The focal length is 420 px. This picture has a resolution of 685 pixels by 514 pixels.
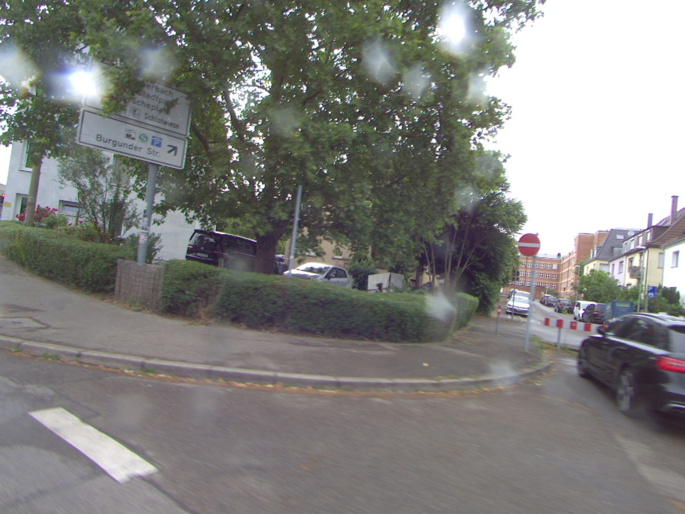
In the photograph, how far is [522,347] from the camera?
1139 cm

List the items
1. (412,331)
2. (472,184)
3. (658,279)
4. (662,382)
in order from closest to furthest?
(662,382) < (412,331) < (472,184) < (658,279)

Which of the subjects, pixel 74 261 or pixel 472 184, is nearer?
pixel 74 261

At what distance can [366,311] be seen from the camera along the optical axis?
8.38 meters

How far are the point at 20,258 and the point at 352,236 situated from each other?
935cm

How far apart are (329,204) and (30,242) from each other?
301 inches

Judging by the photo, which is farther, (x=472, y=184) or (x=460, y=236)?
(x=460, y=236)

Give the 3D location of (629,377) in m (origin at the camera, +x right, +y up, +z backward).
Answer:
(4.21, -1.69, -5.90)

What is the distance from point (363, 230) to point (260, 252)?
5.09 m

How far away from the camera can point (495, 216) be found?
2268cm

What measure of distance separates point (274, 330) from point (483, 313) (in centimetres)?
1932

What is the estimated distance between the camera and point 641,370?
547cm

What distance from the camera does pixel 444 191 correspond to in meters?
10.8

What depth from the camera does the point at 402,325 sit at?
28.9 feet

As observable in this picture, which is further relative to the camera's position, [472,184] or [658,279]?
[658,279]

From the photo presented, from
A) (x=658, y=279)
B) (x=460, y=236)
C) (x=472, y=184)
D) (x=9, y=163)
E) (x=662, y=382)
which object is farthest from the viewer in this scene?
(x=658, y=279)

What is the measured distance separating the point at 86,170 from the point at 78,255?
22.5ft

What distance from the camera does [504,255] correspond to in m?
24.7

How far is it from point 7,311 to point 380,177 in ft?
28.3

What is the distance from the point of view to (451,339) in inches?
454

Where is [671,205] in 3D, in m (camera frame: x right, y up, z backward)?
(36.92, 5.59, -45.36)

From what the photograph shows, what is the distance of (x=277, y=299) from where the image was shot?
8056 millimetres

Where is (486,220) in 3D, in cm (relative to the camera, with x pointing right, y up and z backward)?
(800, 192, -2309)
